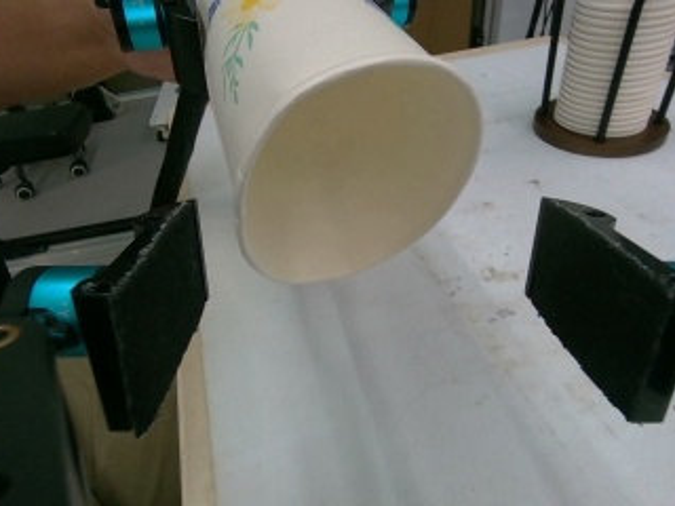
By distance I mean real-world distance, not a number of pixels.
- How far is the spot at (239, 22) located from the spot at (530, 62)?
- About 55.7 cm.
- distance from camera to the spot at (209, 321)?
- About 26.5 cm.
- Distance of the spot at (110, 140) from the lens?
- About 210.7 cm.
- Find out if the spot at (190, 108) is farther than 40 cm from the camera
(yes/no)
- No.
